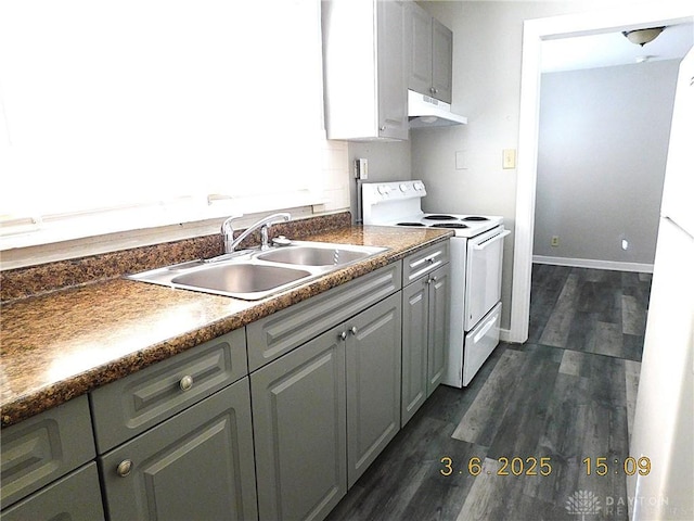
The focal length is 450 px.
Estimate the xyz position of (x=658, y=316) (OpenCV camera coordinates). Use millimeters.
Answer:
(956, 171, 1385)

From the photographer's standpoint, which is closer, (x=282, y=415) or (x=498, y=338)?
(x=282, y=415)

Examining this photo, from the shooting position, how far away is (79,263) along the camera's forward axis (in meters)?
1.35

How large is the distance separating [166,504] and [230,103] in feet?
4.87

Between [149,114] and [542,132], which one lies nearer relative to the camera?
[149,114]

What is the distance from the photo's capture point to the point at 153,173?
61.9 inches

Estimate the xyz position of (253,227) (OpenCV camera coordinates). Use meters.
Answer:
(-0.36, -0.13, 1.73)

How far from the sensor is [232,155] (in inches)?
74.8

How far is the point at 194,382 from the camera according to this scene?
3.21 ft

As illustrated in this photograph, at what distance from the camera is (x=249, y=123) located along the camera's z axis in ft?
6.46

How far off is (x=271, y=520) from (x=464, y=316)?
1532 mm

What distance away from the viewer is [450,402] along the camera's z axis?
240 cm

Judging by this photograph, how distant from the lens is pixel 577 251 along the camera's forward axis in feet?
17.6

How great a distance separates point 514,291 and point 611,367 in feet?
2.36

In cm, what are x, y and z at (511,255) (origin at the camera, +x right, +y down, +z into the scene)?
(111, -3, 305)

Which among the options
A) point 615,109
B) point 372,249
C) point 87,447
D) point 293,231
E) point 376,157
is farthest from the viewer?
point 615,109

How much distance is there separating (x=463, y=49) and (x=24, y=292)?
284 cm

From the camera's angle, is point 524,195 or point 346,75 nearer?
point 346,75

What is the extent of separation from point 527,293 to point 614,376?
71 centimetres

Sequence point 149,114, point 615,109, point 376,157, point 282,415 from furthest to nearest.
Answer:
point 615,109
point 376,157
point 149,114
point 282,415

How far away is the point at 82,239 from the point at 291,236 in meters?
0.97

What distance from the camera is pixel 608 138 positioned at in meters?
4.96

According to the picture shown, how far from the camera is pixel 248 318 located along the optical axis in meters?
1.08
